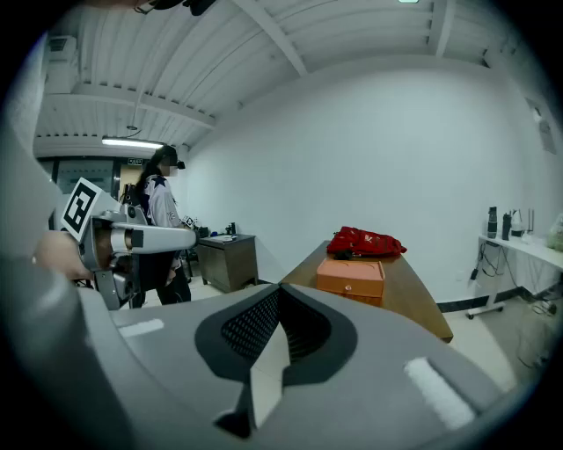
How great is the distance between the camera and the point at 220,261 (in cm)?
145.0

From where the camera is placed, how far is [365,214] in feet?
3.47

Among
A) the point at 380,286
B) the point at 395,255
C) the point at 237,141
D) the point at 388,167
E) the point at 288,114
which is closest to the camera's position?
the point at 380,286

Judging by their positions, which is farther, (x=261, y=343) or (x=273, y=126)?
(x=273, y=126)

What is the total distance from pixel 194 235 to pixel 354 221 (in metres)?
1.23

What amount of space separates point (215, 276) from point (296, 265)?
106.6 cm

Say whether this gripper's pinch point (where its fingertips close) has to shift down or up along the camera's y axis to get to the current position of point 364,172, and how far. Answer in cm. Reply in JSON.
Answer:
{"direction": "up", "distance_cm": 49.5}

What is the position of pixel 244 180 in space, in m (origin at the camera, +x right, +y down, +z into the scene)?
(-0.513, -0.582, 1.745)

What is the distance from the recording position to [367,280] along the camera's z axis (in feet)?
1.27

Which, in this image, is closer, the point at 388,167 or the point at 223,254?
the point at 388,167

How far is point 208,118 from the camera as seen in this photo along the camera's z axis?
1.89 m

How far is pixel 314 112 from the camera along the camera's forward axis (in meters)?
1.16

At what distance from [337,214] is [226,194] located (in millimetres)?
1645

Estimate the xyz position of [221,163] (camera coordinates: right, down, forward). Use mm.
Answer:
(-1015, -982, 1994)

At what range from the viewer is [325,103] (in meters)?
1.08

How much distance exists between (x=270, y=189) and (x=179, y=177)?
2.76 m

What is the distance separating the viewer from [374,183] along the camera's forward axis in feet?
3.25

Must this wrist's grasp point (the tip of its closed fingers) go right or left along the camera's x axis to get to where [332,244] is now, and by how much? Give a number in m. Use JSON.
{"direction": "right", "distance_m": 0.362}

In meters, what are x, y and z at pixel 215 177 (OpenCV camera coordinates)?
(-1.173, -0.785, 2.114)

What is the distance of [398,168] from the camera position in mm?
867

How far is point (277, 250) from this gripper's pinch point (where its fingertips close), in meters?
1.51

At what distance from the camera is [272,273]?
5.519ft

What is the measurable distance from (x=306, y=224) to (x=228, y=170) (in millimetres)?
1484

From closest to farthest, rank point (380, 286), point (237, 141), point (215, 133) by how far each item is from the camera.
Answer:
point (380, 286)
point (237, 141)
point (215, 133)

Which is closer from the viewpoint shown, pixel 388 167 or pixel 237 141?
pixel 388 167

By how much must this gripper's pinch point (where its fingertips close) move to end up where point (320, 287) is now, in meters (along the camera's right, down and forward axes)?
(0.155, 0.198, 0.367)

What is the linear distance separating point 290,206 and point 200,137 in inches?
107.50
